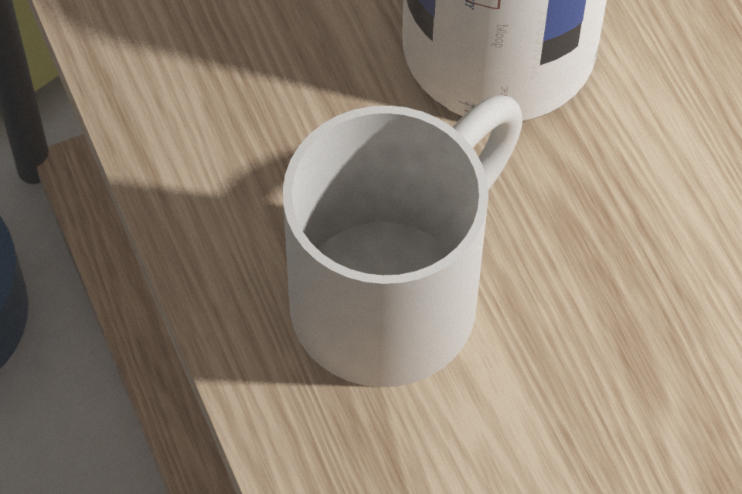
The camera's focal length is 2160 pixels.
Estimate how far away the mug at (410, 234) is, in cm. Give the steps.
Actual size ~ 6.7 cm
Edge pixels: (283, 204), (482, 251)
Size in pixels = sqrt((482 - 283)**2 + (251 - 204)**2) = 204 px
Depth = focal length * actual size / size in pixels = 2160 * 6.7 / 204 = 70.9 cm
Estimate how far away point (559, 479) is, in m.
0.74
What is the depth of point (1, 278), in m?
1.09
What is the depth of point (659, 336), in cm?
76.7
